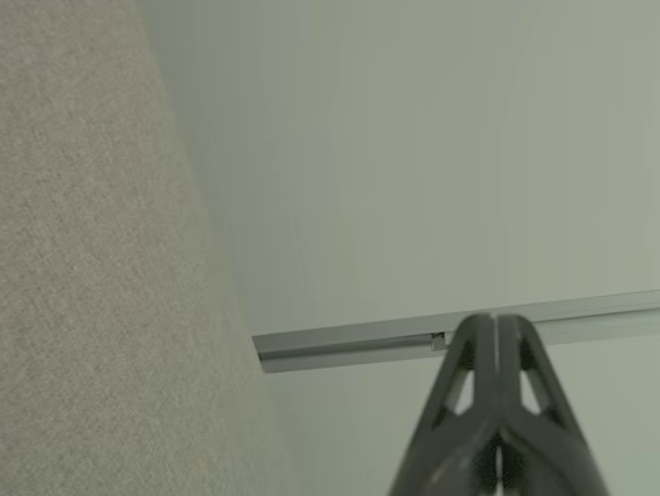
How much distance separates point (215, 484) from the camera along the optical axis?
1.226 feet

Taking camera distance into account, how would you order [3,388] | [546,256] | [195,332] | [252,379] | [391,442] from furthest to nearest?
[391,442] → [546,256] → [252,379] → [195,332] → [3,388]

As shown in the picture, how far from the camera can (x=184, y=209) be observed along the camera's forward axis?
1.349 feet

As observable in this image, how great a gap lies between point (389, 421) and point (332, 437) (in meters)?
0.085

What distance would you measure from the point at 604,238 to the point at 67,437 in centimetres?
58.3

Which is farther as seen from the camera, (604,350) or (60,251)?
(604,350)

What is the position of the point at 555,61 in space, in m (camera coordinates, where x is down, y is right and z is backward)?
(-0.192, 0.225, -0.598)

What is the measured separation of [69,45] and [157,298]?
0.124 m

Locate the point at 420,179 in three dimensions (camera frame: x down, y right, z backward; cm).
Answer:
(-7.7, 10.2, -69.1)

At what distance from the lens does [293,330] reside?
0.819 meters

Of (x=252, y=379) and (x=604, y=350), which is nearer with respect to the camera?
(x=252, y=379)

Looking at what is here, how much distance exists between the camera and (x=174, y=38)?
68.8 centimetres

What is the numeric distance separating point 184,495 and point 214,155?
1.500 feet

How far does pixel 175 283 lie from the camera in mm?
376

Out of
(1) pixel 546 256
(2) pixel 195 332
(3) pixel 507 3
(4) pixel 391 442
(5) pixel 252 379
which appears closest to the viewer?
(2) pixel 195 332

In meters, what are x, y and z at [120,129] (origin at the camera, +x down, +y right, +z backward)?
(-0.059, -0.100, -0.351)

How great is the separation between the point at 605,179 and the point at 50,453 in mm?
574

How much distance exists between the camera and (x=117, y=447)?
0.960 feet

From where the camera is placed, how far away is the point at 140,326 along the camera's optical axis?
0.330 m

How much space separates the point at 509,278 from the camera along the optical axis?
71.8 centimetres

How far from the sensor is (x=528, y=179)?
2.160ft

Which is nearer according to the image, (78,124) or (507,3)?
(78,124)

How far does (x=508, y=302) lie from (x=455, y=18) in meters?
0.331
